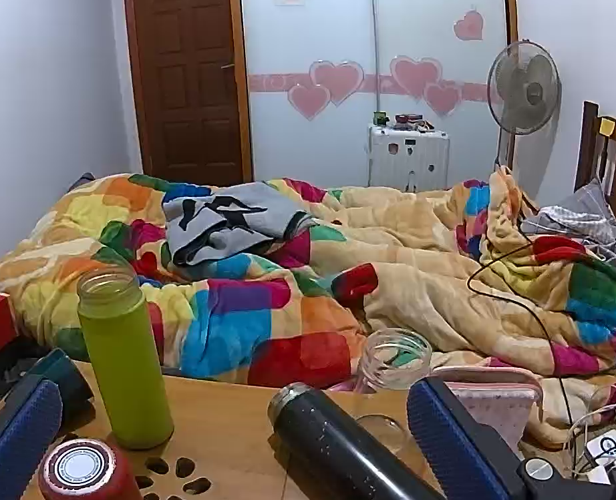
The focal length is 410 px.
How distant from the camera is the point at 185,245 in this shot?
87.2 centimetres

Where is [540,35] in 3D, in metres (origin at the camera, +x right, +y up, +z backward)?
(1.217, 1.052, -1.629)

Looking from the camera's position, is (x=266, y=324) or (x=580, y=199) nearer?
(x=266, y=324)

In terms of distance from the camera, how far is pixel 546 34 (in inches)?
62.19

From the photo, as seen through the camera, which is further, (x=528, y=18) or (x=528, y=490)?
(x=528, y=18)

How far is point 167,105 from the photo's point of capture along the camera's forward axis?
2710mm

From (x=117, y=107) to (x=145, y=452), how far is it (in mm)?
2810

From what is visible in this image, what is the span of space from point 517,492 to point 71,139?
251.4cm

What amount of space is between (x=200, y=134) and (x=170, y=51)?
65.1 centimetres

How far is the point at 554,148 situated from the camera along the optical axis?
168.3 cm

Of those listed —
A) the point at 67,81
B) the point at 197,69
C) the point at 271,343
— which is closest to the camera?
the point at 271,343

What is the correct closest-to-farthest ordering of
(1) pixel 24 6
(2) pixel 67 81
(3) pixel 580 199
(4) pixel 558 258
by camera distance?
(4) pixel 558 258, (3) pixel 580 199, (1) pixel 24 6, (2) pixel 67 81

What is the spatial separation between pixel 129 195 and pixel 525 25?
2.106 meters

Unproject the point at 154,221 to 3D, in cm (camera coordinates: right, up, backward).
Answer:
(-43.5, 8.3, -112.5)

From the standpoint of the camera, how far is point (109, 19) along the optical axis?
2.330m

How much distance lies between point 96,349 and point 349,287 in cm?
51.7

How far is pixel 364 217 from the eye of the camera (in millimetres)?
1154

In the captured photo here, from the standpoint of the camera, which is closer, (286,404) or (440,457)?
(440,457)

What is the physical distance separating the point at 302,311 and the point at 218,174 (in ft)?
7.885

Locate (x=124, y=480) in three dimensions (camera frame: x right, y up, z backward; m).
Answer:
(-0.103, -0.137, -0.198)

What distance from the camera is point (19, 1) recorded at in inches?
55.06

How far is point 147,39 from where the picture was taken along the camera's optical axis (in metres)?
2.504

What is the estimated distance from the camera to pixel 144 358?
32.8 centimetres
